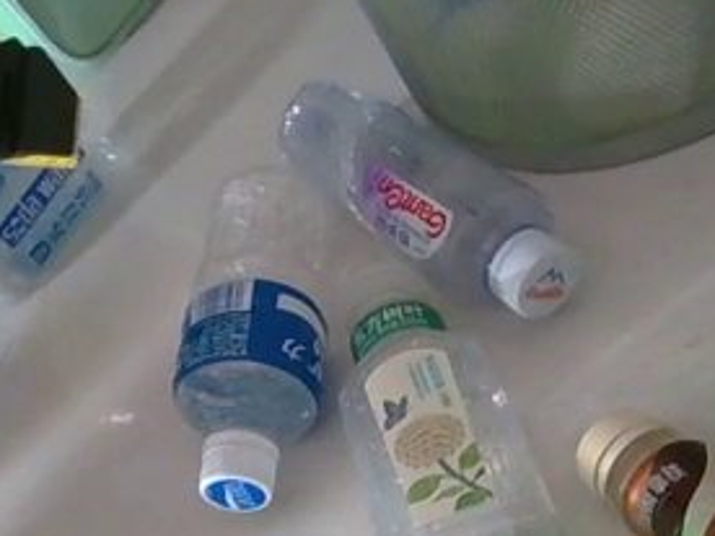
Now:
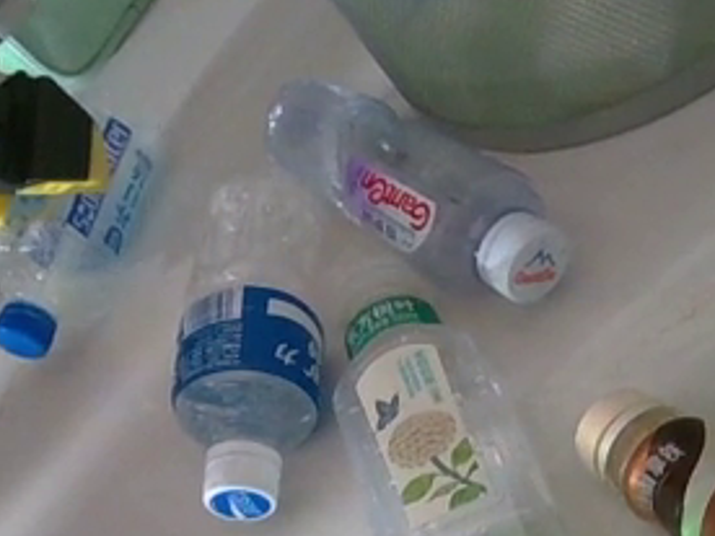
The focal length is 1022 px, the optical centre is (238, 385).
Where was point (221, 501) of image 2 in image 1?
[217, 489]
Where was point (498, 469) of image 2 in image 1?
[504, 476]
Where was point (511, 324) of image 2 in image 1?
[517, 338]
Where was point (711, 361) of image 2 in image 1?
[714, 388]
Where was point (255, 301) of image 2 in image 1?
[264, 294]
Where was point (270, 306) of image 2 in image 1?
[279, 301]
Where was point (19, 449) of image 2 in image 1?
[5, 425]
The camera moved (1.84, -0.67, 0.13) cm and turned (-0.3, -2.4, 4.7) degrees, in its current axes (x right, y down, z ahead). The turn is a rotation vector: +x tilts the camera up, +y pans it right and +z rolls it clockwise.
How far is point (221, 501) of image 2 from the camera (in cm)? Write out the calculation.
In image 1: (217, 489)
Lens distortion: small
Without the rotation = (217, 489) rotated by (0.3, 2.4, -4.7) degrees = (268, 483)
Parallax in x = 268 - 221 = 47 px
Pixels from centre = 268 - 238 = 30 px
Depth = (focal length * move right - pixels from centre * move ahead) / parallax = (1022 * 1.84 - 30 * 0.13) / 47 = (1880.48 - 3.9) / 47 = 1876.58 / 47 = 39.9 cm
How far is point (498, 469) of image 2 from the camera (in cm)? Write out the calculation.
In image 1: (504, 476)
Lens distortion: small
Without the rotation = (504, 476) rotated by (0.3, 2.4, -4.7) degrees = (557, 448)
Parallax in x = 557 - 498 = 59 px
Pixels from centre = 557 - 238 = 319 px
Depth = (focal length * move right - pixels from centre * move ahead) / parallax = (1022 * 1.84 - 319 * 0.13) / 59 = (1880.48 - 41.47) / 59 = 1839.01 / 59 = 31.2 cm
